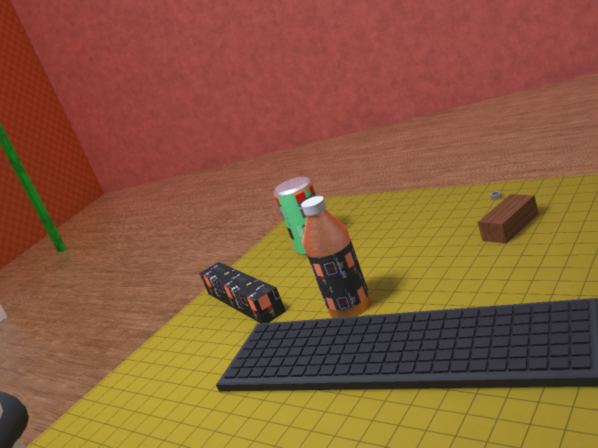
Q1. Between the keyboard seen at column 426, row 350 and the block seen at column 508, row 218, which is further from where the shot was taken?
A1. the block

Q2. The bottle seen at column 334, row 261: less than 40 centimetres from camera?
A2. no

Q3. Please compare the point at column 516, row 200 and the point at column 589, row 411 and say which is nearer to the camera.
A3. the point at column 589, row 411

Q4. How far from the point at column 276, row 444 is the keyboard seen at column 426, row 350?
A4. 19.4 centimetres

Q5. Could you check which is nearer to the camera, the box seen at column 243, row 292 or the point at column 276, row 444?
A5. the point at column 276, row 444

